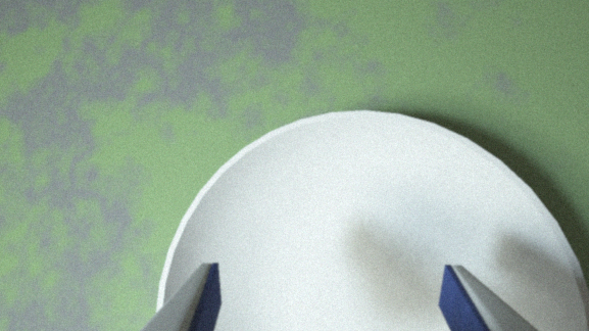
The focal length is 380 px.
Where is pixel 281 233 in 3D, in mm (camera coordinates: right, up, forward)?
(-7, -38, 215)

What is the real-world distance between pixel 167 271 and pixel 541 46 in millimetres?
233

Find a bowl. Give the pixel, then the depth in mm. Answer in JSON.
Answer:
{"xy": [372, 237], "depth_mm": 207}

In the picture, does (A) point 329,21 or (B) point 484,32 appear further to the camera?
(A) point 329,21

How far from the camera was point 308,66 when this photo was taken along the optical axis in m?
0.247

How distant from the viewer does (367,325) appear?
0.196 m

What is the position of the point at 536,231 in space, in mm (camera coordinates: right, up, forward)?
(99, -27, 157)

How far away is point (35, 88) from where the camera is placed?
303mm

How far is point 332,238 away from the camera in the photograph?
21.2 cm

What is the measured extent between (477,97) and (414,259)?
9.7cm

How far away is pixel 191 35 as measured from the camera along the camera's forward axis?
27.8 centimetres

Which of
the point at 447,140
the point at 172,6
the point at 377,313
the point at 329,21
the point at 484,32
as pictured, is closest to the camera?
the point at 447,140

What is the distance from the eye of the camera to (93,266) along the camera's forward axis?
0.821 ft

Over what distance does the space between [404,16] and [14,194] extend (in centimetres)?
29.8

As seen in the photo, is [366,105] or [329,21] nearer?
[366,105]

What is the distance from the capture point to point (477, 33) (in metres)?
0.224

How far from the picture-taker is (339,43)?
246 mm

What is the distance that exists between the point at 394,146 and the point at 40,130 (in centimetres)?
26.2
